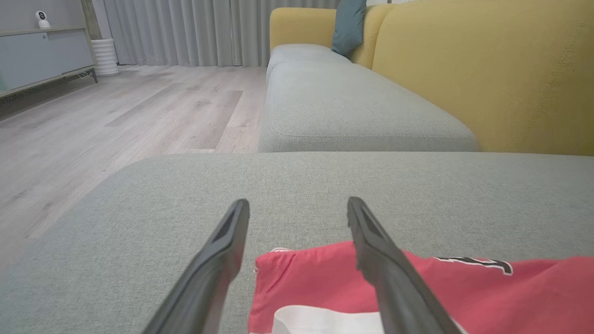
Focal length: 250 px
range to the surface at <298, 106> (cm): 71.0
distance from the surface at <508, 100> to the surface at <548, 209> (cm): 44.6
distance camera to the surface at <386, 181> (cm): 33.6
measured depth of the surface at <111, 237> (cm): 24.8
farther from camera (the surface at <508, 100> vs the surface at <60, 23>): surface at <60, 23>
